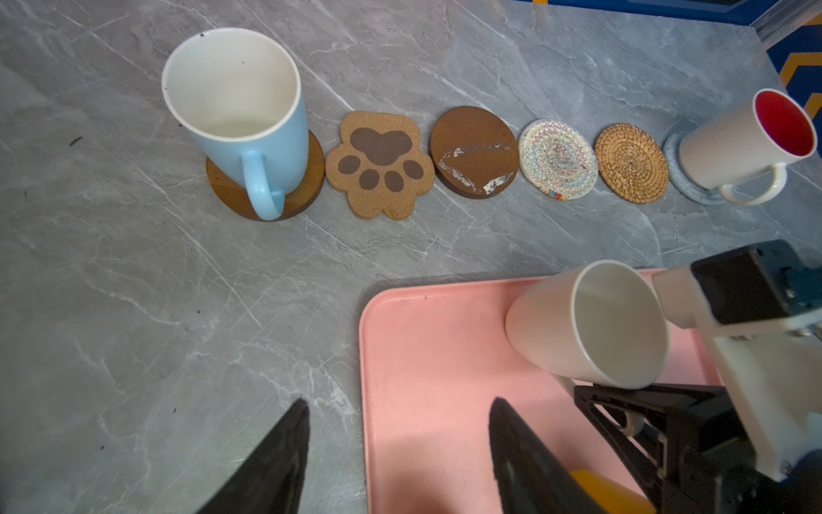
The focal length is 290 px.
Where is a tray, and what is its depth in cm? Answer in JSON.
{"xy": [441, 361], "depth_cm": 27.4}
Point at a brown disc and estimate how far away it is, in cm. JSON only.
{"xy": [472, 143], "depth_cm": 33.5}
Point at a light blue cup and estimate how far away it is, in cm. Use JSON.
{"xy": [232, 88], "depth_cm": 22.9}
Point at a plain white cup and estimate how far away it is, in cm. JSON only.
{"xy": [586, 324], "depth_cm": 26.4}
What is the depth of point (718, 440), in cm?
14.9
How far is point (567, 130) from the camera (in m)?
0.370
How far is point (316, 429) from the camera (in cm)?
24.6
